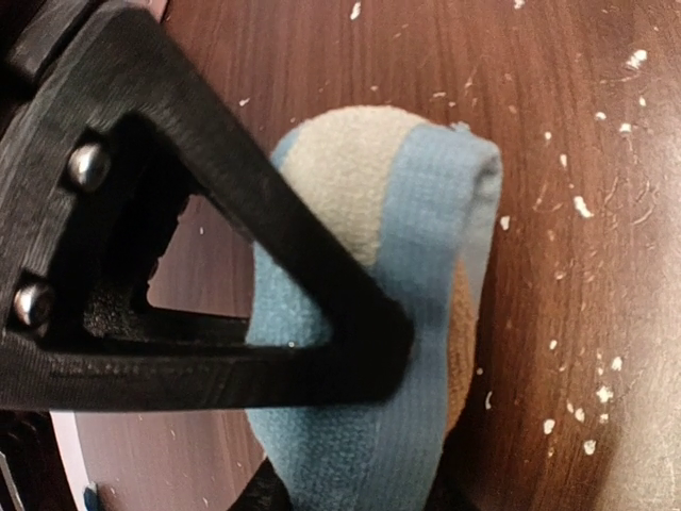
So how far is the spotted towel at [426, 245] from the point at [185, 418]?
185 mm
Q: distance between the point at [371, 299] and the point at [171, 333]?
55 mm
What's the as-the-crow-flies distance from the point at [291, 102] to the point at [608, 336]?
137 mm
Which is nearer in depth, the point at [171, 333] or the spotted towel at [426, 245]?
the spotted towel at [426, 245]
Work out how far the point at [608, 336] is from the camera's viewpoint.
71 mm
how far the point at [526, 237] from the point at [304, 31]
126 mm
